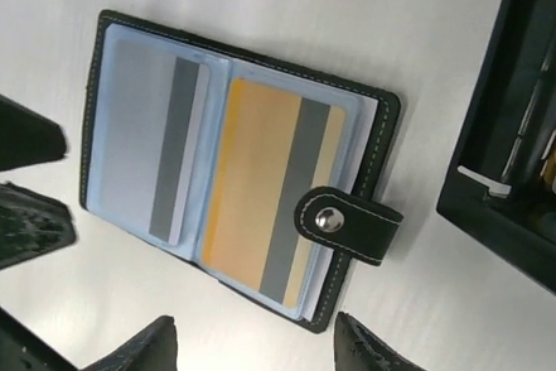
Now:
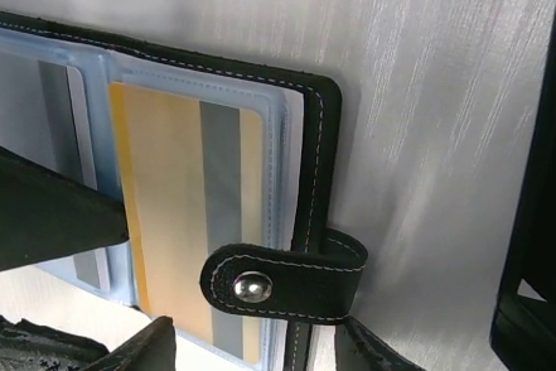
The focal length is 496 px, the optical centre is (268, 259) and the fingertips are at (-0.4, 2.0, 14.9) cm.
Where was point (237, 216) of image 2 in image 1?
[308, 183]
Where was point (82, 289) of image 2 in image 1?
[150, 244]
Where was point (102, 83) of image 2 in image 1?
[223, 80]
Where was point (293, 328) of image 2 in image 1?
[330, 276]
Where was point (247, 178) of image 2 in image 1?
[324, 155]
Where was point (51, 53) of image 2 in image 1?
[189, 53]
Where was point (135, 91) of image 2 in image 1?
[252, 86]
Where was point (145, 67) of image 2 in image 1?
[263, 71]
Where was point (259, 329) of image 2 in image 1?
[303, 274]
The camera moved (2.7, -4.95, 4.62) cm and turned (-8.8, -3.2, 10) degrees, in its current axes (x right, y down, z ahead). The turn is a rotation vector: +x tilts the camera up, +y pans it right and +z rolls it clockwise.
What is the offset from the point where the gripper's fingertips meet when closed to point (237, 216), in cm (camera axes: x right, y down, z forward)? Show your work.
Match in image 1: (308, 183)
Lens distortion: small
Without the rotation = (308, 183) rotated by (8.8, 3.2, -10) degrees = (317, 94)
Shift in y = 94 - 216 = -122 px
Pixels from centre = 94 - 259 = -165 px
Depth = (focal length * move down - pixels from centre * move ahead) / shift = (496 * (-4.95) - (-165) * 4.62) / (-122) = (-2455.2 - (-762.3)) / (-122) = -1692.9 / (-122) = 13.9 cm
Right of the camera = (x - centre x) * depth / focal length = (237 - 268) * 13.9 / 496 = -0.9 cm
Down from the camera = (y - centre y) * depth / focal length = (216 - 259) * 13.9 / 496 = -1.2 cm
Offset = (right, down, depth) - fingertips = (-0.9, -1.2, 13.9) - (-0.4, 2.0, 14.9) = (-0.5, -3.2, -1.0) cm
Is that point where the fingertips would close? no
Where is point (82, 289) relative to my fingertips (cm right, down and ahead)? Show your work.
Match in image 1: (150, 244)
Lens distortion: small
Without the rotation = (150, 244) rotated by (8.8, 3.2, -10) degrees = (170, 186)
Shift in y = 186 - 289 = -103 px
Pixels from centre = 186 - 259 = -73 px
Depth = (focal length * move down - pixels from centre * move ahead) / shift = (496 * (-4.95) - (-73) * 4.62) / (-103) = (-2455.2 - (-337.26)) / (-103) = -2117.94 / (-103) = 20.6 cm
Right of the camera = (x - centre x) * depth / focal length = (82 - 268) * 20.6 / 496 = -7.7 cm
Down from the camera = (y - centre y) * depth / focal length = (289 - 259) * 20.6 / 496 = 1.2 cm
Offset = (right, down, depth) - fingertips = (-7.7, 1.2, 20.6) - (-0.4, 2.0, 14.9) = (-7.3, -0.8, 5.7) cm
Is that point where the fingertips would close? no
